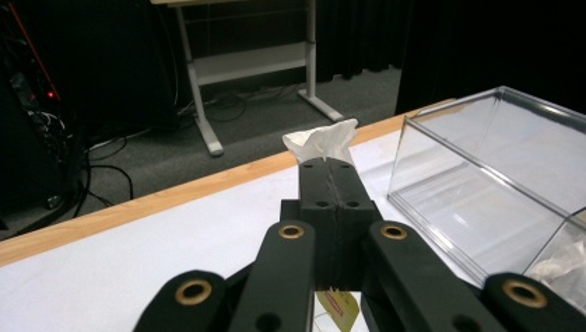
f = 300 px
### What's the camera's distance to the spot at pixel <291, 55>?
6.2 feet

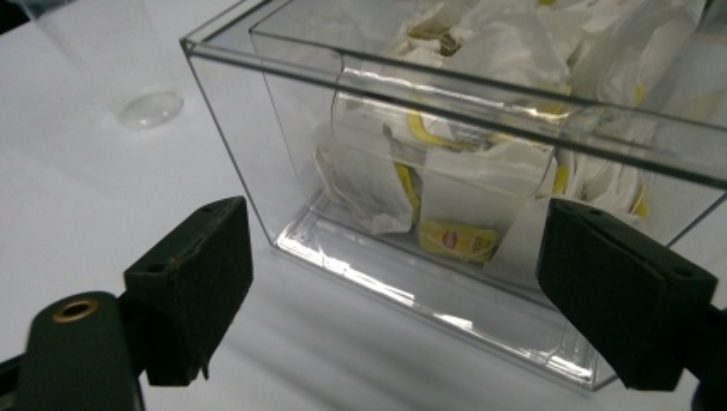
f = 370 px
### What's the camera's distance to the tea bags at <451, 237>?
0.5 feet

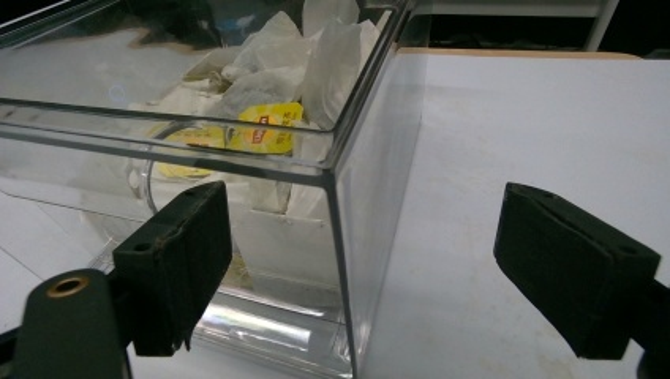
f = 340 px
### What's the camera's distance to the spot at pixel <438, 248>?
0.6 feet

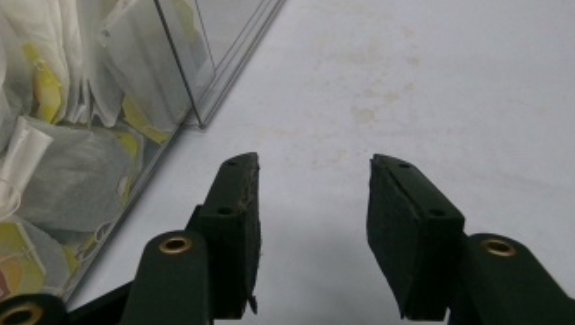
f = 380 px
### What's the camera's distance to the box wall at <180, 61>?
0.5 feet

